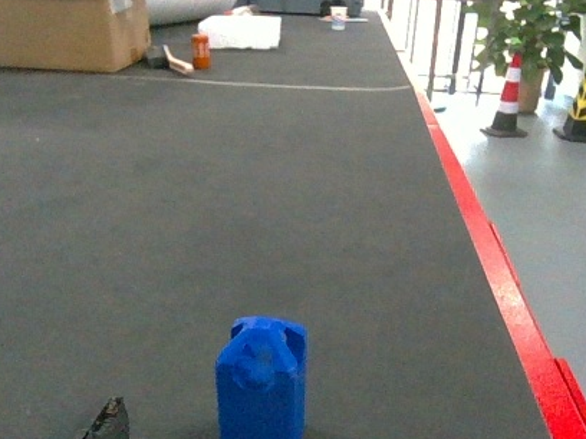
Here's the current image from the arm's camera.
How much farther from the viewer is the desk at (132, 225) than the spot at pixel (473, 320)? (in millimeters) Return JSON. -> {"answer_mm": 181}
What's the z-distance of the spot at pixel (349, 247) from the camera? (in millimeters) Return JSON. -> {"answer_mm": 647}
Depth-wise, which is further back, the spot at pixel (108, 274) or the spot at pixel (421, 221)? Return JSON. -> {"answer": "spot at pixel (421, 221)"}
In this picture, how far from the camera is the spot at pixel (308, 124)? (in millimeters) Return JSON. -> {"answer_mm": 1098}
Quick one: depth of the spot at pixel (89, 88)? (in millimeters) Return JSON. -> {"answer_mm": 1337}
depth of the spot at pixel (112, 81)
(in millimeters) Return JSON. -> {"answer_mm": 1407}
